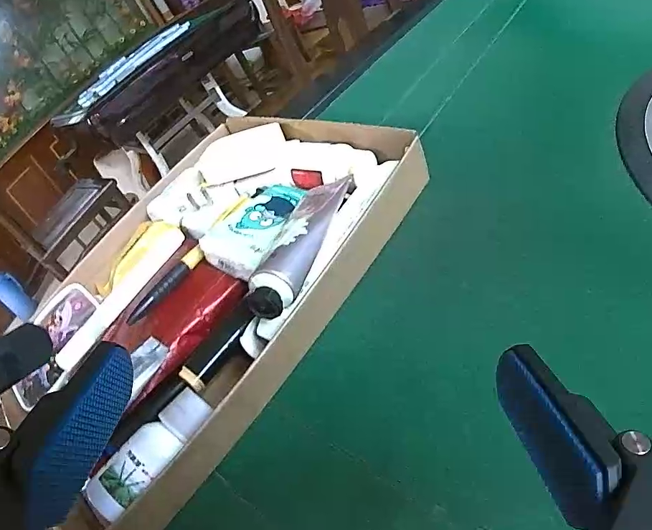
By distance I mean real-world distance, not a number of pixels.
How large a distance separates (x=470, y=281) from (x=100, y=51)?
3141 mm

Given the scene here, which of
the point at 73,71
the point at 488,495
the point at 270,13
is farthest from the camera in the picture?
the point at 73,71

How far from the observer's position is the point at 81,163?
223.8cm

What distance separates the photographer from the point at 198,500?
0.192 metres

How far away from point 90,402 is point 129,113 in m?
1.577

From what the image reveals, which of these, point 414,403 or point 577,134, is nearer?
point 414,403

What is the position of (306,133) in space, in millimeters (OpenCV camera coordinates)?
(-14, -99, 322)

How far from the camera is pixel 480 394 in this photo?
0.177 metres

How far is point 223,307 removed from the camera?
251 millimetres

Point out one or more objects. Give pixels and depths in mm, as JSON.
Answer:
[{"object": "green felt tabletop", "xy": [464, 297], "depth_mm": 214}]

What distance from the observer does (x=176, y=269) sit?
27.1cm

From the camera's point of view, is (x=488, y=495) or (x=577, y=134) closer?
(x=488, y=495)

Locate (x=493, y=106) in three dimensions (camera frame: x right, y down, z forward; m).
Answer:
(0.132, -0.120, 0.308)

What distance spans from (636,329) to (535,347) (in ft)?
0.159

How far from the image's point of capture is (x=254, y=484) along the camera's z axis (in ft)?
0.623

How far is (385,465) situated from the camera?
0.570ft

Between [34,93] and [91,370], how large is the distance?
299.4 centimetres

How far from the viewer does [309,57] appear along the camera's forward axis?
2.354m
